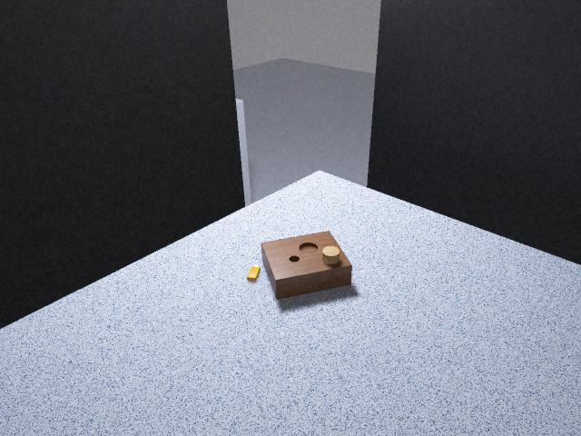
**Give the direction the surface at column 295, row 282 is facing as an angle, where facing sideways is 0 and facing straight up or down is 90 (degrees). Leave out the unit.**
0

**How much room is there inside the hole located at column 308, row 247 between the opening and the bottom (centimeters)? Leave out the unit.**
0.7

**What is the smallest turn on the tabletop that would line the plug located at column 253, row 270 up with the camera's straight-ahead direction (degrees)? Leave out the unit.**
11

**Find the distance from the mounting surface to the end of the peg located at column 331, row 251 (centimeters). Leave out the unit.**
1.4

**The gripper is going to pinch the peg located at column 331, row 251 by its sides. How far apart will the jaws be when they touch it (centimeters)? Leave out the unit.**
2.5

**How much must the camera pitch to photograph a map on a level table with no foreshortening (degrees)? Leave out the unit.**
59

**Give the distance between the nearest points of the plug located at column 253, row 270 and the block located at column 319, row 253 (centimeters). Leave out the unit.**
0.8

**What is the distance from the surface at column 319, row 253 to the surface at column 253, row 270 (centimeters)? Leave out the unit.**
10.3

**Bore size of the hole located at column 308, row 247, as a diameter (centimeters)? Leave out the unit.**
2.9

